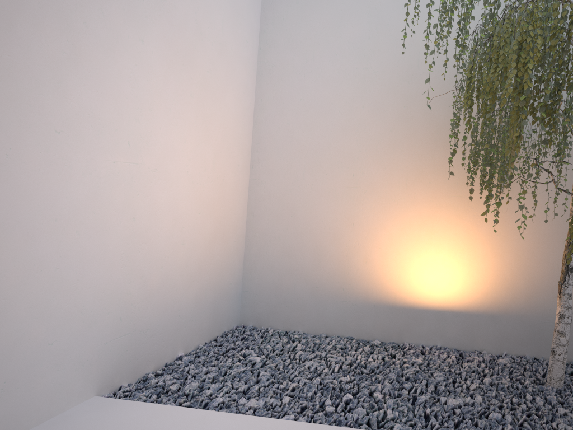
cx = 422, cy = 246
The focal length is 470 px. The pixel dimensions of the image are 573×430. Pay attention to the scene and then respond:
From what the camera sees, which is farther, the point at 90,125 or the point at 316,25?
the point at 316,25

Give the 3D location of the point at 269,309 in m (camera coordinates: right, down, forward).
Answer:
(-1.16, 0.50, 3.70)

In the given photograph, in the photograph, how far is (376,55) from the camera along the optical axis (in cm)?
346

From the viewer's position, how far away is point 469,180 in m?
3.27

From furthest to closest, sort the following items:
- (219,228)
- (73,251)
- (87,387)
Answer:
1. (219,228)
2. (87,387)
3. (73,251)

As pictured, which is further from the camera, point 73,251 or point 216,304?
point 216,304

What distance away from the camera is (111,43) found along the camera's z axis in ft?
6.97

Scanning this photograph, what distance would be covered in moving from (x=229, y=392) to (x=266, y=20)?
2667 mm

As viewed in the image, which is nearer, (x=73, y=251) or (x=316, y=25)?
(x=73, y=251)

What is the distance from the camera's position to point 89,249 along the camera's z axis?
2126 millimetres

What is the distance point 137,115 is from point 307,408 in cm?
170

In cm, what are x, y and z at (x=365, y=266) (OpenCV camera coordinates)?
(-41, 15, 360)

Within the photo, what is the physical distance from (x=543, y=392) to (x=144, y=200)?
2.54 meters

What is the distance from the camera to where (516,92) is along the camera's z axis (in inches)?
79.1

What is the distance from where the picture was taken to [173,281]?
2.79 meters

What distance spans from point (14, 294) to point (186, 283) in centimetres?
115

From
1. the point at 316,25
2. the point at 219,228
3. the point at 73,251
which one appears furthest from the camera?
the point at 316,25

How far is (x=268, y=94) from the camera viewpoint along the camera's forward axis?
140 inches

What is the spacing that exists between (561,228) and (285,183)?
2107 mm

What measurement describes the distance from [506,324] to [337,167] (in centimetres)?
176

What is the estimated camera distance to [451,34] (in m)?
3.40

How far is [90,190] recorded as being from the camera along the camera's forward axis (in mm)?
2094

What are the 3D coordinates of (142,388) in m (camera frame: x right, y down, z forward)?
(-1.45, 0.75, 2.49)
